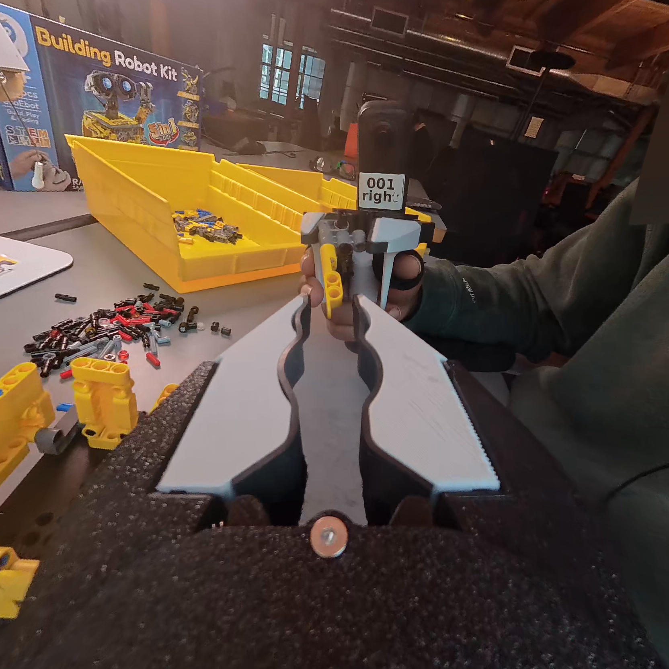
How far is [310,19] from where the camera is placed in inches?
165.46

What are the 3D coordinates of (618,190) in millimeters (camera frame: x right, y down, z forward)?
(4013, -2035, 4522)

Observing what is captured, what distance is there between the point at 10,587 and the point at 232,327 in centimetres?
25.3

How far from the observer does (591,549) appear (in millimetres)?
54

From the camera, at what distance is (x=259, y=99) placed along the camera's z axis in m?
4.37

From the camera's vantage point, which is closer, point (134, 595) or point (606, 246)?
point (134, 595)

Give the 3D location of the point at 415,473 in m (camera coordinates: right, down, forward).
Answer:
(0.016, 0.028, 0.066)

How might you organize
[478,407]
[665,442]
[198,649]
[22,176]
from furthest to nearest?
1. [22,176]
2. [665,442]
3. [478,407]
4. [198,649]

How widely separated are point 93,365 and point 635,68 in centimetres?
719.7

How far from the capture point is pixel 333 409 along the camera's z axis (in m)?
0.27

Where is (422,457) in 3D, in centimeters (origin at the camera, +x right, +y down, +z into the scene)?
(1.9, 2.6, 6.9)

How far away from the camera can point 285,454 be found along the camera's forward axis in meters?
0.07

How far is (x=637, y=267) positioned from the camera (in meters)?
0.29

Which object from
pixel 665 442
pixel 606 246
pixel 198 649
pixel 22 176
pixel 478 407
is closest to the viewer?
pixel 198 649

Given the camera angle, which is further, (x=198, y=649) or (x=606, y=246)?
(x=606, y=246)

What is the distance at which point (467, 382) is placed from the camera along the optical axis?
0.290 feet

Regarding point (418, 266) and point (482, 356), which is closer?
point (418, 266)

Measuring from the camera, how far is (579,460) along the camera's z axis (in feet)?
0.71

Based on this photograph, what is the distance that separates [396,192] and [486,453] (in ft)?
0.85

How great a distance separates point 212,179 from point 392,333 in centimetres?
59.8

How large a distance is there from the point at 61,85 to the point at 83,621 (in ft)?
2.27

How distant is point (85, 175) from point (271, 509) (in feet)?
1.62

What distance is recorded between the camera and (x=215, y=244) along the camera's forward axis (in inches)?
19.23
